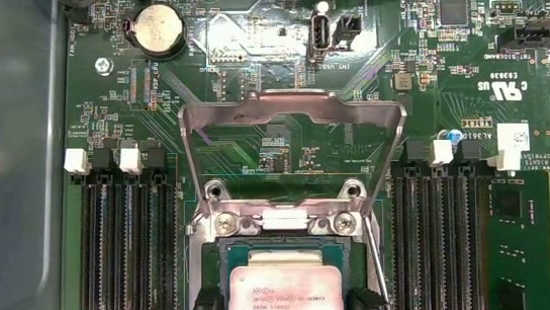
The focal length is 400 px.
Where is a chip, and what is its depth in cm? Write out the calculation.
Position in the image: (452, 8)
Edge pixels: (440, 11), (467, 11)
Span in the image = 467 - 440 = 27 px
Physical span: about 1.1 cm
Depth = focal length * physical span / span in the image = 400 * 1.1 / 27 = 16.3 cm
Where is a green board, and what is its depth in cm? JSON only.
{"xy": [246, 18], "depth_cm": 16.8}
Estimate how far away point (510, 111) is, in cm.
16.4
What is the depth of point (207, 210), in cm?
16.0
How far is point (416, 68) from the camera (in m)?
0.165
